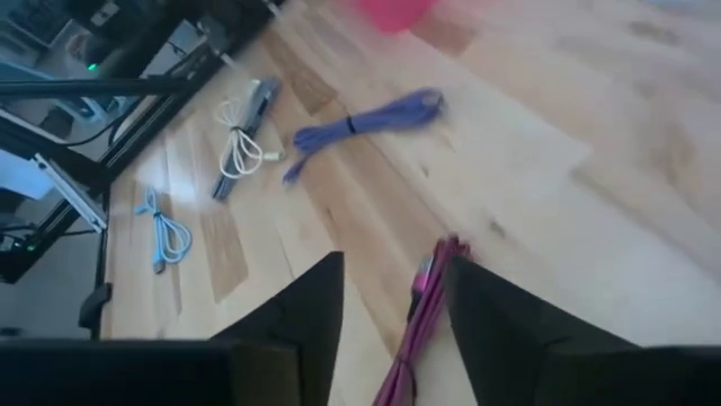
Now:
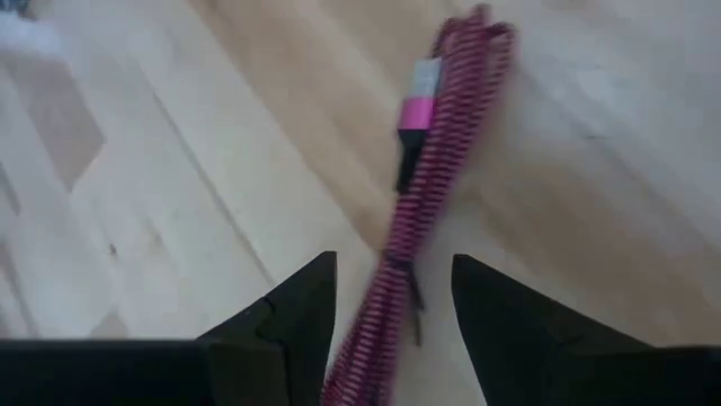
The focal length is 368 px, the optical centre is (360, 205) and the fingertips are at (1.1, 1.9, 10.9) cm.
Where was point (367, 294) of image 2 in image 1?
[384, 382]
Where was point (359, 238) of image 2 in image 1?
[386, 349]
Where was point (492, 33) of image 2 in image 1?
[460, 247]
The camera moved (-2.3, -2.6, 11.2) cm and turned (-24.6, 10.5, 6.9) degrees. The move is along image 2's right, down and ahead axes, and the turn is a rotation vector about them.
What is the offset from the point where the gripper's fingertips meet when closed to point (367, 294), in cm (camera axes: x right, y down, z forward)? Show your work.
Match in image 1: (384, 382)
Lens distortion: small
With the camera's turn undone = (384, 382) rotated by (24.6, -10.5, -6.9) degrees = (326, 212)
Shift in y = 212 − 294 = -82 px
Pixels from centre = 212 − 205 = 7 px
Depth = (focal length × move down − pixels from centre × move ahead) / shift = (368 × (-2.6) − 7 × 11.2) / (-82) = (-956.8 − 78.4) / (-82) = -1035.2 / (-82) = 12.6 cm
Right of the camera = (x − centre x) × depth / focal length = (367 − 360) × 12.6 / 368 = 0.2 cm
Down from the camera = (y − centre y) × depth / focal length = (294 − 205) × 12.6 / 368 = 3.0 cm
From the fingertips = (right, down, depth) − fingertips = (0.2, 3.0, 12.6) − (1.1, 1.9, 10.9) = (-0.9, 1.1, 1.7) cm
Would closing now pinch that exact spot? maybe
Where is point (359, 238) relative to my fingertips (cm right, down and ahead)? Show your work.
Match in image 1: (386, 349)
Lens distortion: small
With the camera's turn undone = (386, 349) rotated by (24.6, -10.5, -6.9) degrees = (325, 184)
Shift in y = 184 − 238 = -54 px
Pixels from centre = 184 − 205 = -21 px
Depth = (focal length × move down − pixels from centre × move ahead) / shift = (368 × (-2.6) − (-21) × 11.2) / (-54) = (-956.8 − (-235.2)) / (-54) = -721.6 / (-54) = 13.4 cm
Right of the camera = (x − centre x) × depth / focal length = (359 − 360) × 13.4 / 368 = 0.0 cm
Down from the camera = (y − centre y) × depth / focal length = (238 − 205) × 13.4 / 368 = 1.2 cm
From the fingertips = (right, down, depth) − fingertips = (0.0, 1.2, 13.4) − (1.1, 1.9, 10.9) = (-1.1, -0.7, 2.5) cm
Would closing now pinch that exact spot? no
